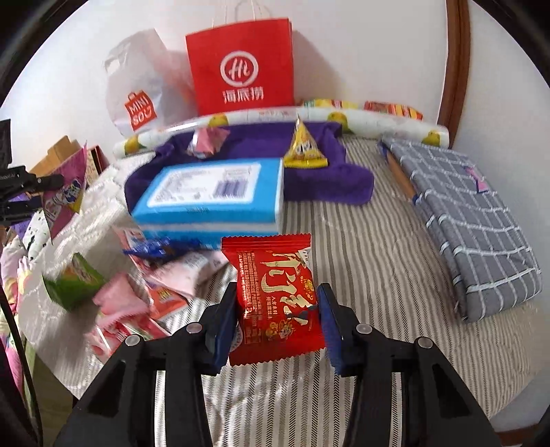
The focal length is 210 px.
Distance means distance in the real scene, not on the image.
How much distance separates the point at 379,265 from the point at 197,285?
0.172 meters

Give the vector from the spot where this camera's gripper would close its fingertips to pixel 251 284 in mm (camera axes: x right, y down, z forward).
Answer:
(-15, -11, -25)

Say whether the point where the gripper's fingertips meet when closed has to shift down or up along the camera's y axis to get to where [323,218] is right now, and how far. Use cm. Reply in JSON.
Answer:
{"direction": "up", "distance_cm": 5.5}

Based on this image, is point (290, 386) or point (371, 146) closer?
point (290, 386)

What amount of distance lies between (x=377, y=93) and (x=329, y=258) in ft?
1.753

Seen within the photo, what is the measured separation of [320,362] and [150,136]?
0.550 m

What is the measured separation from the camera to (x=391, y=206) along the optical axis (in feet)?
0.827

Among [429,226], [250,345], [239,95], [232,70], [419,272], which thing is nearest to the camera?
[250,345]

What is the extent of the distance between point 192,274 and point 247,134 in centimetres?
32.6

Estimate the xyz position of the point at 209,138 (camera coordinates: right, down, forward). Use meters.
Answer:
(-0.122, -0.168, 0.333)

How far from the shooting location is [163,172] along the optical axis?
0.228 m

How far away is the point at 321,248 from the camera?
0.213 meters

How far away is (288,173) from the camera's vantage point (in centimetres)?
24.7

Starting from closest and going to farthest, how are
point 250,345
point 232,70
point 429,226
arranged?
point 250,345 < point 429,226 < point 232,70

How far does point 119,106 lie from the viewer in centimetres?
36.3

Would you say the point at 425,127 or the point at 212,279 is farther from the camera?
the point at 425,127

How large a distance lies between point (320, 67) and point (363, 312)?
56.6cm

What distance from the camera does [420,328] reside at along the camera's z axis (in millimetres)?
144

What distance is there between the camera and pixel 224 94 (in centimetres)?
39.8

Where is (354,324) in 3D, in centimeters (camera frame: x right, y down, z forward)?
(3.2, 3.9, 8.1)

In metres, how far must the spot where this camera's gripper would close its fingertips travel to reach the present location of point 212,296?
0.083

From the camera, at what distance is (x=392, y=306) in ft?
0.534

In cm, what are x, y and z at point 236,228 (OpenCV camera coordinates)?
(-3.8, -0.5, 19.0)

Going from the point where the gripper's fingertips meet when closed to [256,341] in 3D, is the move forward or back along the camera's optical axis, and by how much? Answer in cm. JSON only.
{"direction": "back", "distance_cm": 3.5}

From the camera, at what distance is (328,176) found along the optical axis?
0.797 ft

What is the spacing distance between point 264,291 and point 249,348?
0.031 metres
